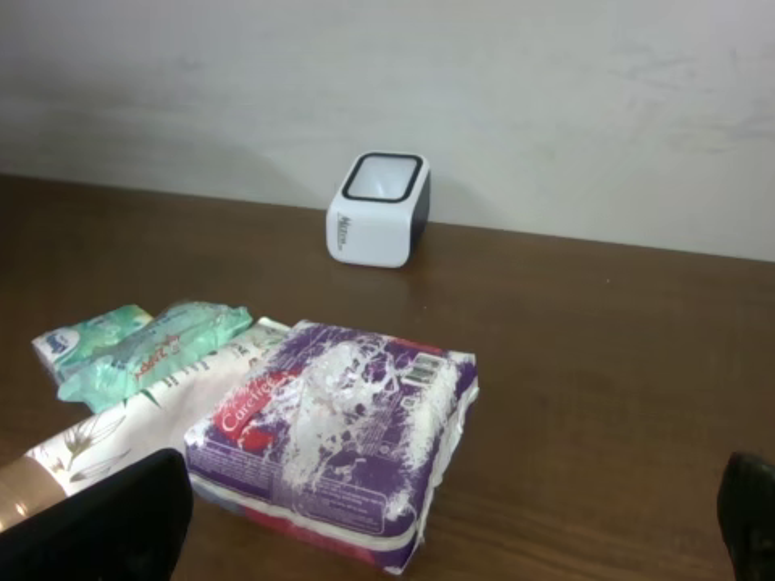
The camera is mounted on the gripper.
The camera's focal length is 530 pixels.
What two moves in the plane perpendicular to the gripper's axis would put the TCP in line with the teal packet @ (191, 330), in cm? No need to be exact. left: 18 centimetres / down: 11 centimetres
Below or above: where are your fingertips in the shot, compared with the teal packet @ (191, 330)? below
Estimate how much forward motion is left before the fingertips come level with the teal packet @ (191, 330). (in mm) 245 millimetres
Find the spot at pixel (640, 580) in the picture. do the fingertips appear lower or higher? higher
